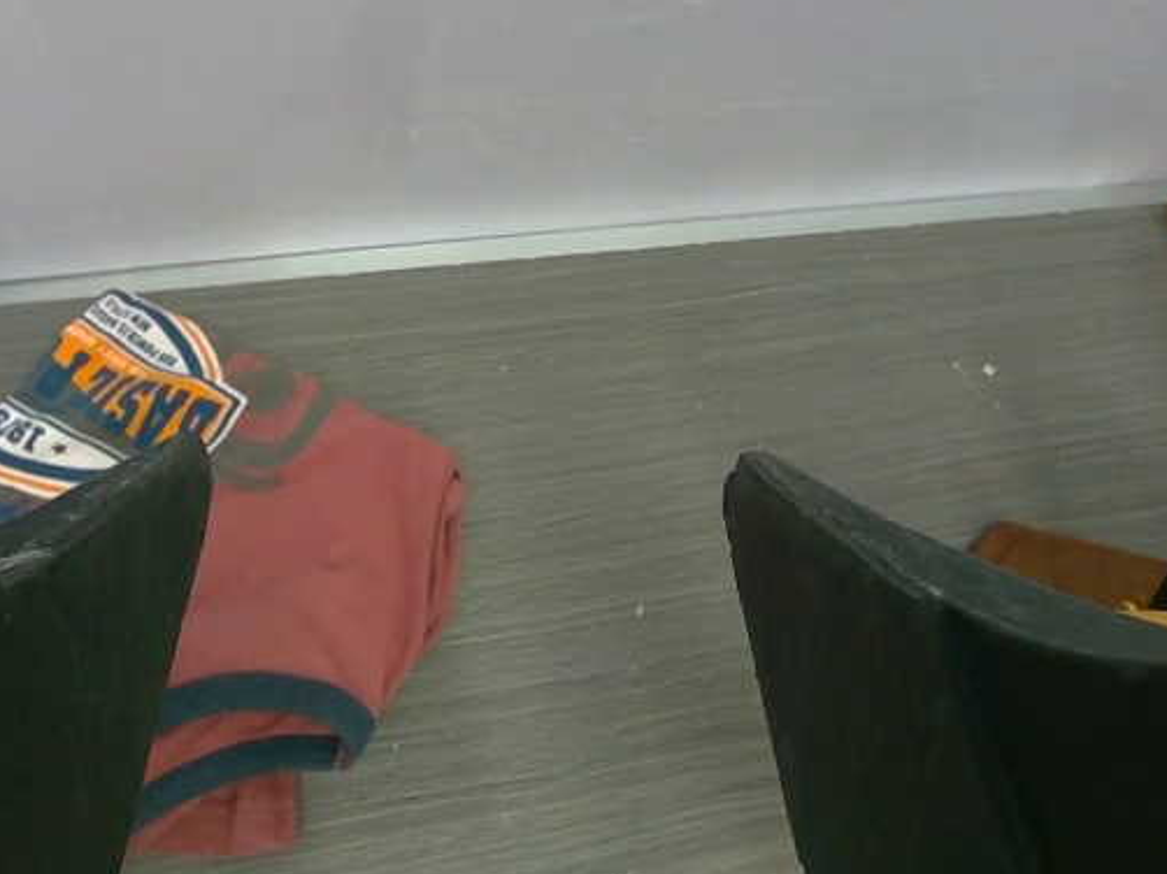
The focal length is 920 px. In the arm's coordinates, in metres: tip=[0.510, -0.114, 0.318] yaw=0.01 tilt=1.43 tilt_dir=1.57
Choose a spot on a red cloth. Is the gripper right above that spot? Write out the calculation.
Red cloth: pixel (326, 584)
Where the gripper would land: (416, 745)
Offset right in the picture: about -0.044 m
Offset up in the picture: about 0.062 m
Picture right, in the arm's axes = (cos(yaw), sin(yaw)) = (cos(0.01), sin(0.01)) = (1.000, 0.010)
Picture up, in the arm's axes = (-sin(yaw), cos(yaw)) = (-0.010, 1.000)
Move = offset right * picture right + offset up * picture up = -0.044 * (1.000, 0.010) + 0.062 * (-0.010, 1.000) = (-0.045, 0.062) m
Target = tip + move = (0.510, -0.114) + (-0.045, 0.062) = (0.465, -0.052) m
Length of the move = sqrt((-0.045)^2 + 0.062^2) = 0.077 m
Lined up (within 0.02 m)? 0.077 >= 0.02, so no
